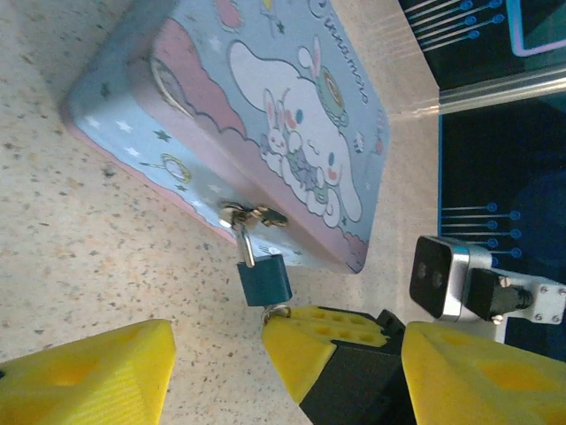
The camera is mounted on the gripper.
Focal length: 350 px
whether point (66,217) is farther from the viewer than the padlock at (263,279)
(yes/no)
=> no
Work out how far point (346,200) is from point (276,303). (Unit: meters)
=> ~0.072 m
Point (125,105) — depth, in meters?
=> ~0.117 m
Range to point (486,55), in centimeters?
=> ~66.1 cm
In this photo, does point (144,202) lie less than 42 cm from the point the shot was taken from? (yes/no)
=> yes
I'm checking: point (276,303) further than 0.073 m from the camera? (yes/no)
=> yes
